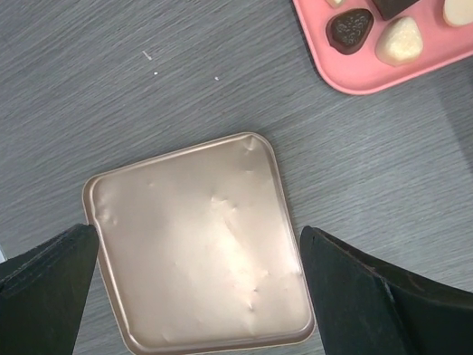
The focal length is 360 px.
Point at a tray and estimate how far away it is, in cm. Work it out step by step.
Position in the image: (200, 263)
Endpoints: (172, 153), (222, 349)
Size in pixels = sqrt((222 - 172)**2 + (349 - 153)**2) = 202 px
Real size ~ 18.8 cm
Depth = focal length * real size / size in pixels = 360 * 18.8 / 202 = 33.5 cm
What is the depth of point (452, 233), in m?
0.268
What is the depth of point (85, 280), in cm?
13.5
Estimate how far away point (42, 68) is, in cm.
34.2
